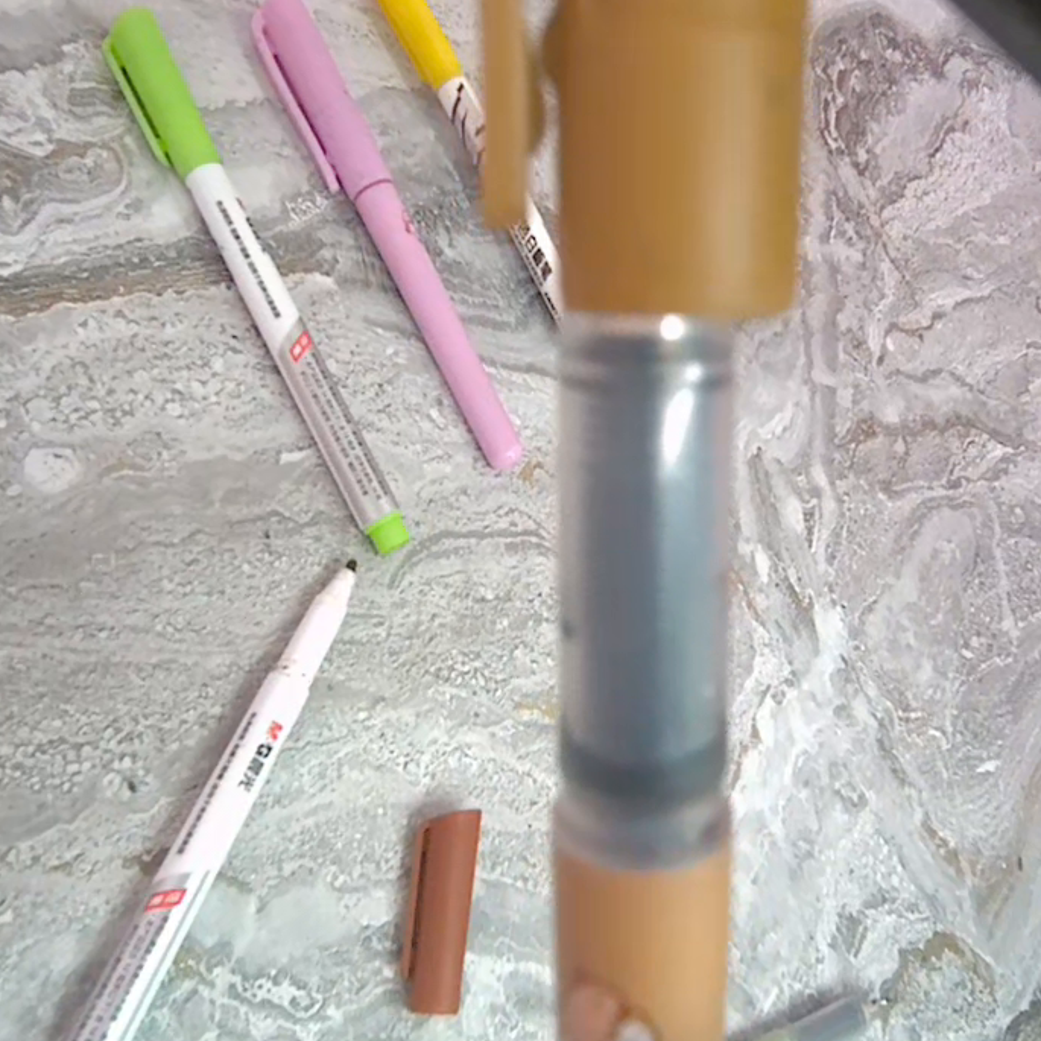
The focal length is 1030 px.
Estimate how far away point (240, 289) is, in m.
0.25
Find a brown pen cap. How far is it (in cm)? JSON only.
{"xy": [436, 930], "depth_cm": 23.2}
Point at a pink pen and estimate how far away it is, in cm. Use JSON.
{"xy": [284, 37], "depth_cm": 28.0}
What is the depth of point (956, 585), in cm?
38.8
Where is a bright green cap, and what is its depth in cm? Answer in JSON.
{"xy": [163, 113], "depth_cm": 25.4}
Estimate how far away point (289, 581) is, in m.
0.25
